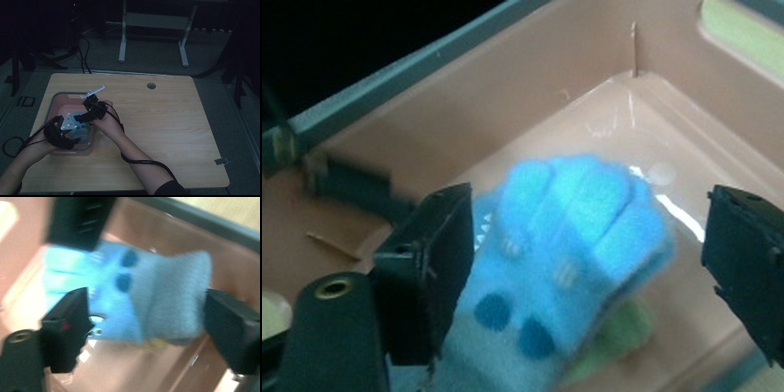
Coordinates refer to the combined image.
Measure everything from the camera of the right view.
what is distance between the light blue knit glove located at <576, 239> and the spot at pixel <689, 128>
Straight-line distance, the light blue knit glove located at <576, 239> to the spot at pixel <689, 128>: 5.3 inches.
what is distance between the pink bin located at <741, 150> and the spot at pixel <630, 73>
Straight-line distance, the pink bin located at <741, 150> to the spot at pixel <630, 73>: 3.7 inches.
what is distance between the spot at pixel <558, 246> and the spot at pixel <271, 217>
Straight-line distance, the spot at pixel <558, 246> to the spot at pixel <271, 217>: 6.1 inches.
